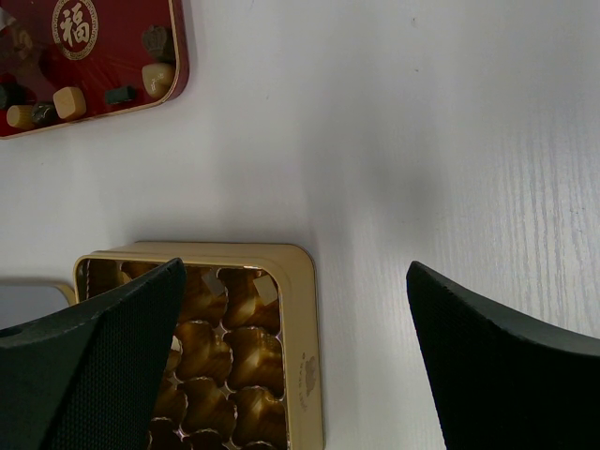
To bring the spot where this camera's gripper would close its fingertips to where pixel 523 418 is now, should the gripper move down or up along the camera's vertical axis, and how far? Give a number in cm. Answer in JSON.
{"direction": "down", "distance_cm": 2.1}

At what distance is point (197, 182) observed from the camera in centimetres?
29.3

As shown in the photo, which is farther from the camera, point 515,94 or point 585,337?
point 515,94

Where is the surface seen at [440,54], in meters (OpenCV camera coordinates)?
(0.083, -0.101, 0.217)

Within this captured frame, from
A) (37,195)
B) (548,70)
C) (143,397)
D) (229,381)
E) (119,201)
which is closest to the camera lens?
(143,397)

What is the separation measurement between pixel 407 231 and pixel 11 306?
0.438 metres

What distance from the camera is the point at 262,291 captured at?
25.3cm

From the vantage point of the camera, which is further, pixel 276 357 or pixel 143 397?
pixel 276 357

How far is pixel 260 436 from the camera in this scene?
25.7 cm

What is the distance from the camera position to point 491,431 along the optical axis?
0.275 ft

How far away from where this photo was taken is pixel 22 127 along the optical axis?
0.339 m

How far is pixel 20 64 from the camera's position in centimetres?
34.6

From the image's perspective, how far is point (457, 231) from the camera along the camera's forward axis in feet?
0.750

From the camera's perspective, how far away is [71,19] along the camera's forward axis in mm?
313

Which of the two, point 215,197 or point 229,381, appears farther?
point 215,197

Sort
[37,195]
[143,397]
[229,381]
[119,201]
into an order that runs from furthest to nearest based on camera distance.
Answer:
[37,195]
[119,201]
[229,381]
[143,397]

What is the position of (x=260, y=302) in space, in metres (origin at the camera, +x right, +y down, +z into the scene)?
(-0.029, 0.054, 0.256)

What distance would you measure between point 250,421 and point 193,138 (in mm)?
219

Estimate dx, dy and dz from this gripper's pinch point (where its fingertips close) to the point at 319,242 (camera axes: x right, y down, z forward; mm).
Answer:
(16, -5, 114)

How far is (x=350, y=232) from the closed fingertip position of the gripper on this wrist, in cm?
11.2

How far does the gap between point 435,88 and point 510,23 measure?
0.049 m

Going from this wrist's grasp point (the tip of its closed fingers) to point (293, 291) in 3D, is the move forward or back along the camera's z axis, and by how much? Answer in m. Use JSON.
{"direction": "forward", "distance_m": 0.083}

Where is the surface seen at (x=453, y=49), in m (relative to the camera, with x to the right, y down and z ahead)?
(0.089, -0.103, 0.214)

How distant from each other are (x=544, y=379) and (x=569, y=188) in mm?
180

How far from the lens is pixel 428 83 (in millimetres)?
222

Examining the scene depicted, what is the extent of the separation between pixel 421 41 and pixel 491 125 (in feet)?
0.214

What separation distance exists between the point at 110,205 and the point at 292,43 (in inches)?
8.48
